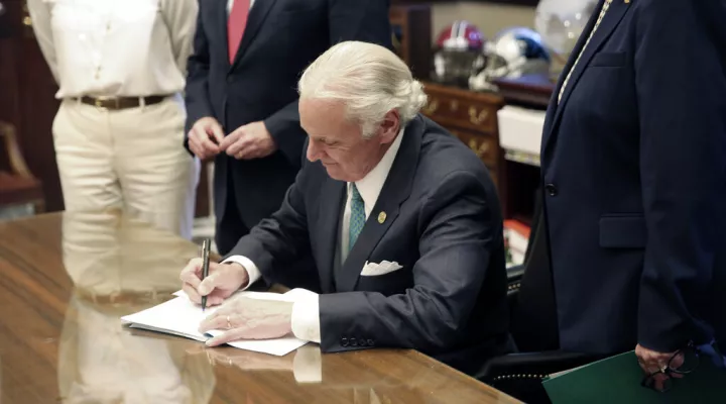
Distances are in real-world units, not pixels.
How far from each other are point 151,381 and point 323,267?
1.88 ft

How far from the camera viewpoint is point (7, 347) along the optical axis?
192cm

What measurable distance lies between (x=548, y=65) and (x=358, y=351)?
2.74m

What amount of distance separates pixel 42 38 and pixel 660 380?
94.1 inches

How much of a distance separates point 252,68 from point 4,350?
1199 mm

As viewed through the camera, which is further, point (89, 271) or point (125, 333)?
point (89, 271)

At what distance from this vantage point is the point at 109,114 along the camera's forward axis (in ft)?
10.3

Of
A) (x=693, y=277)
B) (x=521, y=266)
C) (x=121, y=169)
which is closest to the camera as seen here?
(x=693, y=277)

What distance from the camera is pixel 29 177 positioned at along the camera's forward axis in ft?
15.5

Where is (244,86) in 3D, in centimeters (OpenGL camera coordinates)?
(-34, 33, -287)

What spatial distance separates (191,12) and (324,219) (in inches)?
48.2

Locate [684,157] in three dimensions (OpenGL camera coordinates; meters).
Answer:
(0.58, 0.08, -1.79)

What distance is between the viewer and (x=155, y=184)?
316cm

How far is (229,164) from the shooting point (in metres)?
2.92

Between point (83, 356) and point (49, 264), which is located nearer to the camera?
point (83, 356)

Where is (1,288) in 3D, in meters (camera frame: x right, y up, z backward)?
(-0.82, -0.20, -2.26)

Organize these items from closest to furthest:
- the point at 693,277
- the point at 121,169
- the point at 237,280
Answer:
1. the point at 693,277
2. the point at 237,280
3. the point at 121,169

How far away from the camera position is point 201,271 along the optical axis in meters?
2.16

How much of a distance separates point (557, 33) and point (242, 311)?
2359 mm

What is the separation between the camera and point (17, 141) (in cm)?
510

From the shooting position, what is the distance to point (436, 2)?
5.43 m

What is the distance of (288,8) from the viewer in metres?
2.76

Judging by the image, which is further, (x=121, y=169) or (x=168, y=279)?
(x=121, y=169)
